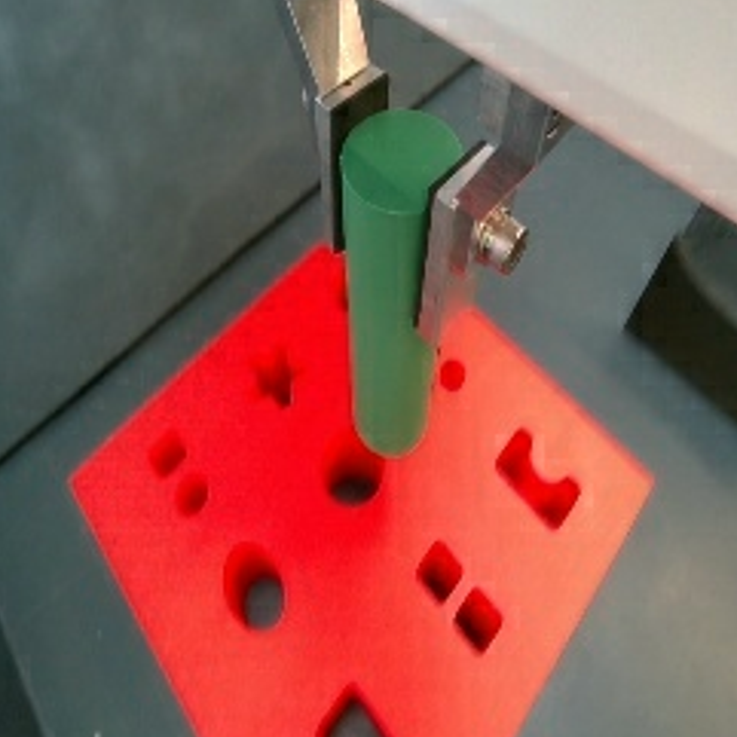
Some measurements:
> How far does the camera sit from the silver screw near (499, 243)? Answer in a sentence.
From the viewpoint of this photo, the silver screw near (499, 243) is 4.4 inches away.
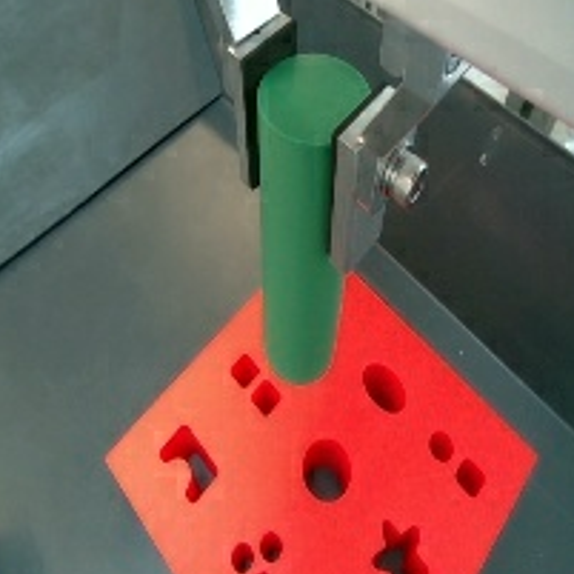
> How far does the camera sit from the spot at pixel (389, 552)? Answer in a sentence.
From the viewpoint of this photo, the spot at pixel (389, 552) is 12.8 inches away.
